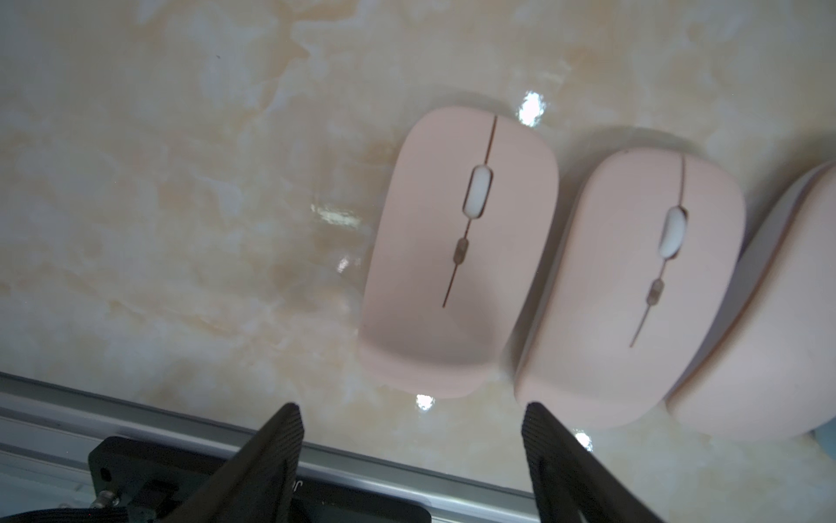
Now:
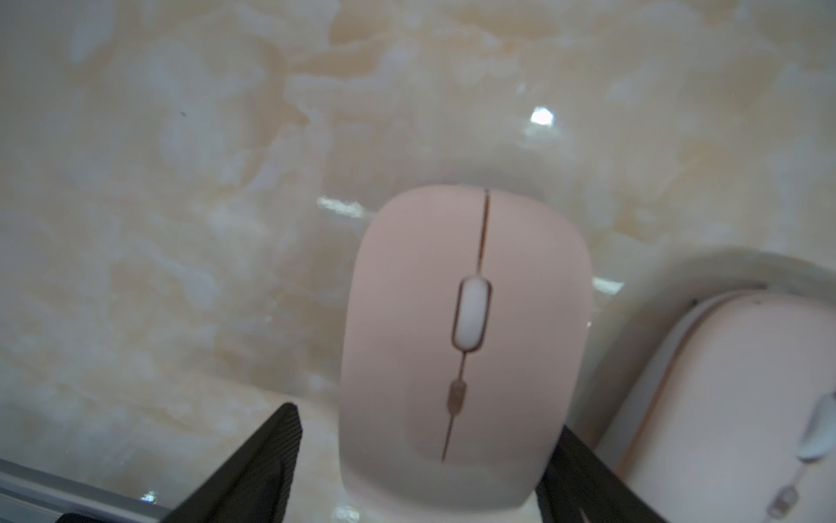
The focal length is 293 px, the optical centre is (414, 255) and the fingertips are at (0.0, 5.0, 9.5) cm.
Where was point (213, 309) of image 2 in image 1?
[240, 215]
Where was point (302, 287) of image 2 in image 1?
[309, 189]
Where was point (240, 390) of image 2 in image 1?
[261, 289]
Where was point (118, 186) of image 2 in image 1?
[165, 118]
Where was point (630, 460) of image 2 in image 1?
[549, 285]
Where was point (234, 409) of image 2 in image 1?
[256, 307]
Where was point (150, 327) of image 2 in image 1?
[189, 238]
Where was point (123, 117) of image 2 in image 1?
[171, 63]
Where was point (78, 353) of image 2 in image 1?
[128, 269]
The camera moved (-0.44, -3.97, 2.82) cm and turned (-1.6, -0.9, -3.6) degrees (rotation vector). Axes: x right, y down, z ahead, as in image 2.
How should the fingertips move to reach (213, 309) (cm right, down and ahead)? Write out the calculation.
In image 1: (240, 215)
Lens distortion: small
Corrected for the turn = (240, 215) rotated by (1.6, 0.9, 3.6) degrees = (248, 196)
Shift in y = 196 - 309 = -113 px
Pixels from centre = 196 - 255 = -59 px
Depth = (focal length × move down - pixels from centre × move ahead) / shift = (293 × (-3.97) - (-59) × 2.82) / (-113) = (-1163.21 - (-166.38)) / (-113) = -996.83 / (-113) = 8.8 cm
Right of the camera = (x - centre x) × depth / focal length = (213 - 414) × 8.8 / 293 = -6.0 cm
Down from the camera = (y - centre y) × depth / focal length = (309 - 255) × 8.8 / 293 = 1.6 cm
From the fingertips = (right, down, depth) - fingertips = (-6.0, 1.6, 8.8) - (0.0, 5.0, 9.5) = (-6.0, -3.4, -0.7) cm
Between the fingers? no
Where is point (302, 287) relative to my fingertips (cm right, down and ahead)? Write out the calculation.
In image 1: (309, 189)
Lens distortion: small, but non-square pixels can throw off triangulation
Depth ≈ 9.0 cm
Right of the camera = (x - centre x) × depth / focal length = (302 - 414) × 9.0 / 293 = -3.4 cm
Down from the camera = (y - centre y) × depth / focal length = (287 - 255) × 9.0 / 293 = 1.0 cm
From the fingertips = (right, down, depth) - fingertips = (-3.4, 1.0, 9.0) - (0.0, 5.0, 9.5) = (-3.4, -4.0, -0.5) cm
Between the fingers? no
